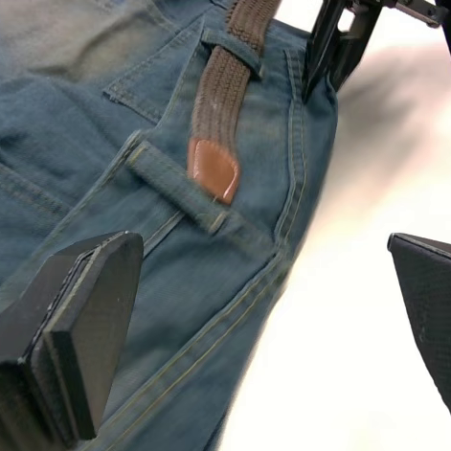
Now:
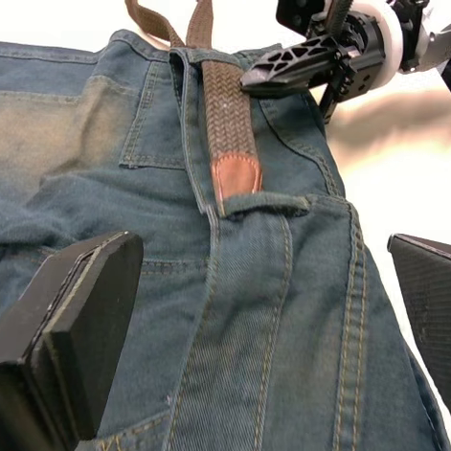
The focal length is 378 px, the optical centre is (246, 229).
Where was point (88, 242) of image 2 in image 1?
on the gripper
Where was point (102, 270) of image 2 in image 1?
on the gripper
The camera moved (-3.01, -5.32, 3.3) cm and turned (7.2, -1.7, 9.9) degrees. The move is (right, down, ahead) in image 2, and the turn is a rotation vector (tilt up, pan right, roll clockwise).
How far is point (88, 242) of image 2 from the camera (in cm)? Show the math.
In image 1: it moves with the camera, so can't triangulate
Depth by eye ≈ 8.4 cm
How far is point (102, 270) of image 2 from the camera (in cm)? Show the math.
In image 1: it moves with the camera, so can't triangulate
Depth by eye ≈ 7.3 cm
